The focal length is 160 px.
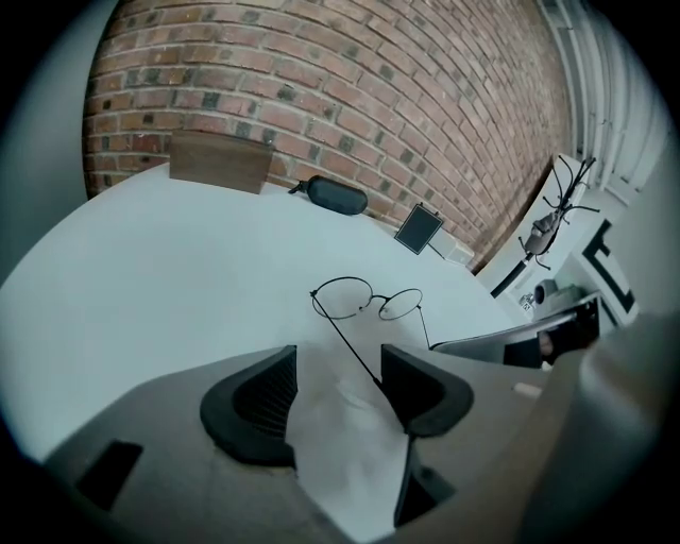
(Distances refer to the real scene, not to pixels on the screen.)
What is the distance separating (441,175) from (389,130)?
0.282m

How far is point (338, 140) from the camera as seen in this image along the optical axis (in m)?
0.358

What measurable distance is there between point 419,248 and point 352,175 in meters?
0.286

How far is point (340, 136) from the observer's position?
13.81 inches

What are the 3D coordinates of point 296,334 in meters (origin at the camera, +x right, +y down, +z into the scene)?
(-0.037, 0.057, 0.130)

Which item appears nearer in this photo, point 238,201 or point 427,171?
point 238,201

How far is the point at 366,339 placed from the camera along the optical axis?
156mm

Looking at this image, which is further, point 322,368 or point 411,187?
point 411,187

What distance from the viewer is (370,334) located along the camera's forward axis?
0.535 ft

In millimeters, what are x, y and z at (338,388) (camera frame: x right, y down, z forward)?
(-1, 95, 109)

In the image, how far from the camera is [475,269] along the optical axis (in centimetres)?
115.2

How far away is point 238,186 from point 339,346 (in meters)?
0.336

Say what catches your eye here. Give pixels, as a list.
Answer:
- glasses [367, 299]

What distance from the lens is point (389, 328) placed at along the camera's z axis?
181 mm

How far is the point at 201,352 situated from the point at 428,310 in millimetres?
297

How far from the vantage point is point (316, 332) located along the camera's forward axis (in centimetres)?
13.9

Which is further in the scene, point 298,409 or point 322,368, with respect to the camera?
point 322,368

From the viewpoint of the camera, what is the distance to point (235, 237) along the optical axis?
0.180 meters
